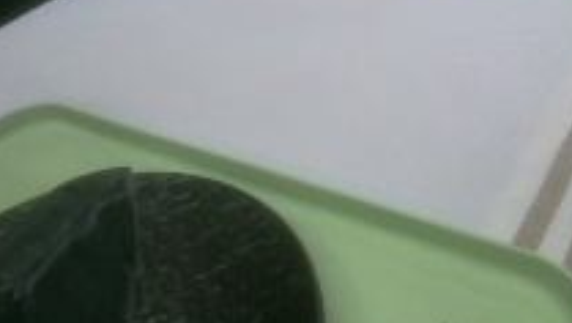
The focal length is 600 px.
<question>Tell which is farther away: the spot at pixel <4, 264> or the spot at pixel <425, 86>.</question>
<answer>the spot at pixel <425, 86></answer>
<question>Tell me if the spot at pixel <551, 102> is nearer to the camera than 20 centimetres. Answer yes or no.</question>
<answer>no</answer>
<question>Estimate depth: the spot at pixel <466, 34>. Use centimeters. Roughly is fine. Spell it out.</question>
<answer>forty-one centimetres</answer>
<question>Which one is more distant from the lens: the spot at pixel <551, 119> or the spot at pixel <546, 209>?</question>
<answer>the spot at pixel <551, 119></answer>
<question>Please compute the straight-line distance between the spot at pixel <546, 209> and the spot at pixel <551, 119>. Use centimeters. Roughly is fine. Spell it out.</question>
<answer>seven centimetres</answer>
<question>The spot at pixel <212, 316> — depth (centimeters)? Roughly is fine. Spell it out.</question>
<answer>twenty-four centimetres</answer>
